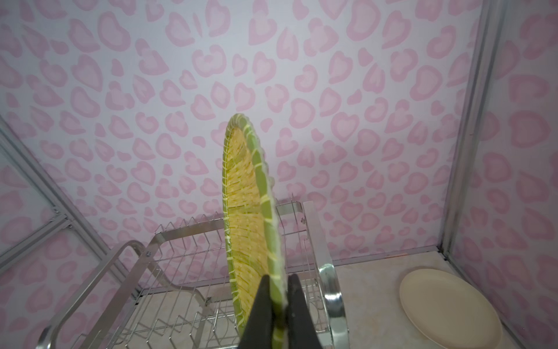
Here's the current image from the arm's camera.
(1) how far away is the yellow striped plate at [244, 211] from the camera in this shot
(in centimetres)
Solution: 16.5 cm
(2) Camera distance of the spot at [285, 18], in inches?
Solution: 16.8 in
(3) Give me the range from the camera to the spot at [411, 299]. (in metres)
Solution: 0.547 m
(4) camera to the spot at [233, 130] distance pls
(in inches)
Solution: 6.1 in
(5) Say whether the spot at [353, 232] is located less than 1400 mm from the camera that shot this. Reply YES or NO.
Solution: YES
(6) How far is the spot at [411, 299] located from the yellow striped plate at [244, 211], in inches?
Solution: 24.8 in
